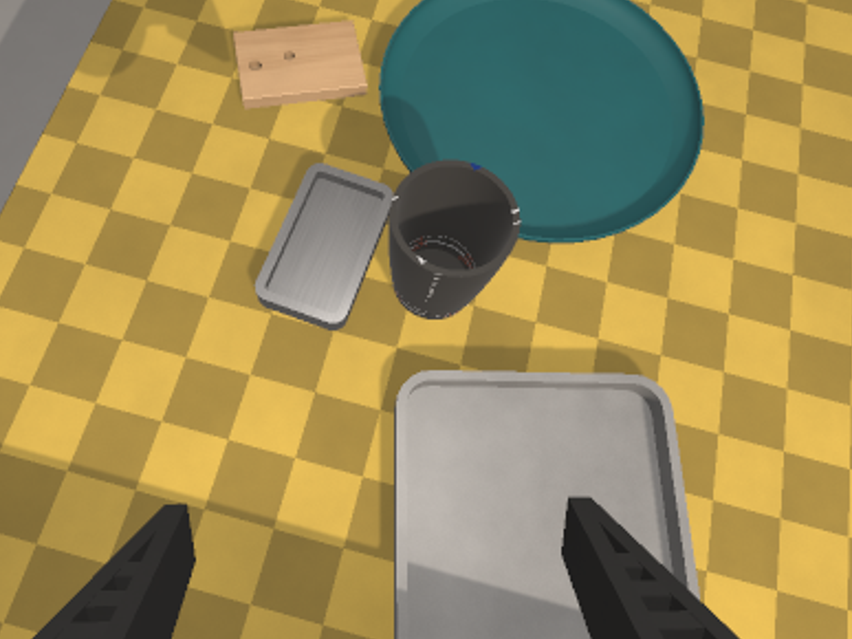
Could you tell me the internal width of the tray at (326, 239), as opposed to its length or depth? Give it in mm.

46mm

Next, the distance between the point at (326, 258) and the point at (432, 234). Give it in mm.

67mm

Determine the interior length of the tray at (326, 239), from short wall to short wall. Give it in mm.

88mm

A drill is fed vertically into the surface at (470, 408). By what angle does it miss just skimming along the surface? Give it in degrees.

90°

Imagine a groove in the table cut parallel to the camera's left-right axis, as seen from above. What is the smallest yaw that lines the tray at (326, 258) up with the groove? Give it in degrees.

72°

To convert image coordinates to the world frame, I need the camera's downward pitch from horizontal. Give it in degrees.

69°

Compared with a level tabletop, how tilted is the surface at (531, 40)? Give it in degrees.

0°

